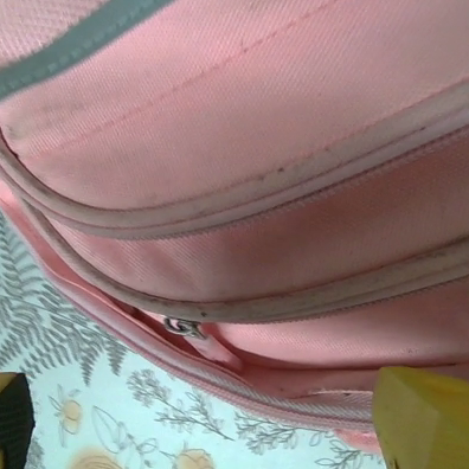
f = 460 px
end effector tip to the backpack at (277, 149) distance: 5.3 cm.
